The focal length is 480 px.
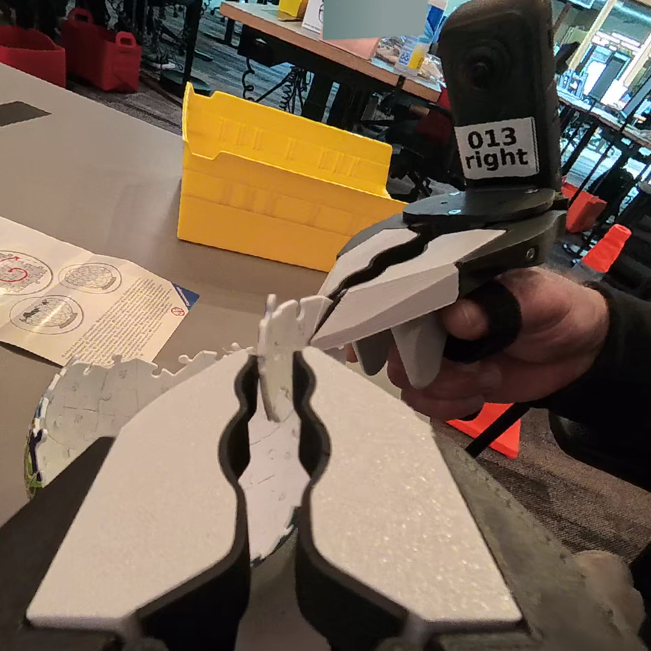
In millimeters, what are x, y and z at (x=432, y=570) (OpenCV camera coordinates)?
(15, 36, 66)

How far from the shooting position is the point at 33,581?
0.058 meters

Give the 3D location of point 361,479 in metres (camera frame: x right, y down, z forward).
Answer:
(0.006, 0.028, 0.082)

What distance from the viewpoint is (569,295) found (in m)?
0.265

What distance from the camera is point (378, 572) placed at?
6.5 centimetres

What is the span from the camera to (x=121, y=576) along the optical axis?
60 mm

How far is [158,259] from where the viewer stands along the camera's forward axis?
0.468 meters

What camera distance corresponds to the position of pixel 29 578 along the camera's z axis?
5.9cm

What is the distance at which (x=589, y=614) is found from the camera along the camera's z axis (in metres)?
0.062

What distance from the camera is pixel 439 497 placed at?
0.080m

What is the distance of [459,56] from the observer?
0.247 m
